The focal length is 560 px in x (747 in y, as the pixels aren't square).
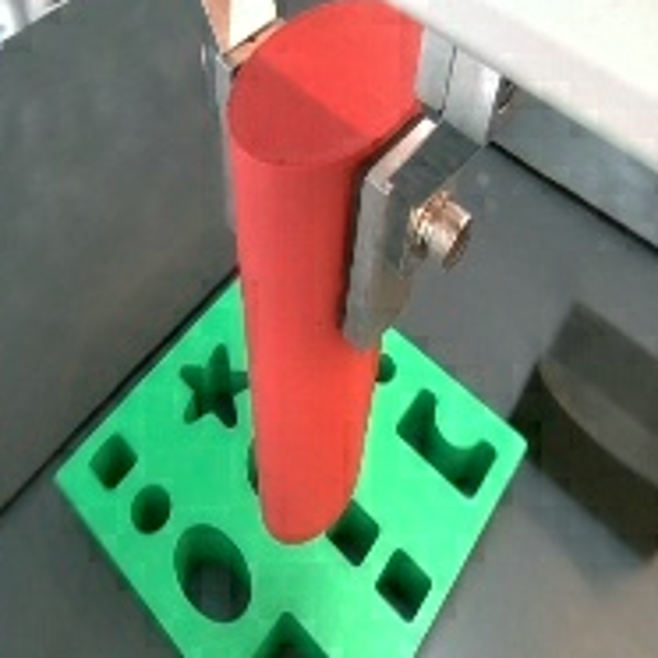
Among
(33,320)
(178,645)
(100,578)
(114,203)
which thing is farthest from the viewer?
(114,203)

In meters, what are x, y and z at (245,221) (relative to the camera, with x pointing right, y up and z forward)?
(-0.021, 0.020, 0.136)

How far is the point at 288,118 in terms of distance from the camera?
128 mm

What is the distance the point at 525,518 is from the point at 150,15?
16.40 inches

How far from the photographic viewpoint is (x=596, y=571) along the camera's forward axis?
399mm

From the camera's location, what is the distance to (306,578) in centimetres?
33.3

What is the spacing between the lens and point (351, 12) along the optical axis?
0.149m

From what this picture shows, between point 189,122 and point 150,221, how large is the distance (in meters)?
0.074

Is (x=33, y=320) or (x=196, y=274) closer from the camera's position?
(x=33, y=320)

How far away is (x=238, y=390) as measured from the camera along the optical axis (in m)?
0.417

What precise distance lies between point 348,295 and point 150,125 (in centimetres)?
36.1

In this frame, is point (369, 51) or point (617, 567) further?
point (617, 567)

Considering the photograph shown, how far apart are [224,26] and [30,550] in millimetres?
352

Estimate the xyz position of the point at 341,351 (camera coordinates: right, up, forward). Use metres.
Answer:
(0.003, -0.005, 0.162)

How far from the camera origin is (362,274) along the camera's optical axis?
13.5 centimetres

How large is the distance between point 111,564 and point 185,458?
0.084 m

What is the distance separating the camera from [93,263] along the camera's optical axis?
42.4 centimetres

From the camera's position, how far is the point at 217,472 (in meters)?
0.363

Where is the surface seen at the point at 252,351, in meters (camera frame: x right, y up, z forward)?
(-0.024, -0.005, 0.170)

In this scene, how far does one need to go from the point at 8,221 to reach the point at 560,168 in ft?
1.707

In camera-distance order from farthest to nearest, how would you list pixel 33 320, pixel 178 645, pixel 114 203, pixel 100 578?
pixel 114 203 → pixel 33 320 → pixel 100 578 → pixel 178 645

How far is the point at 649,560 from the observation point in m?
0.406

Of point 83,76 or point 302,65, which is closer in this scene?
point 302,65
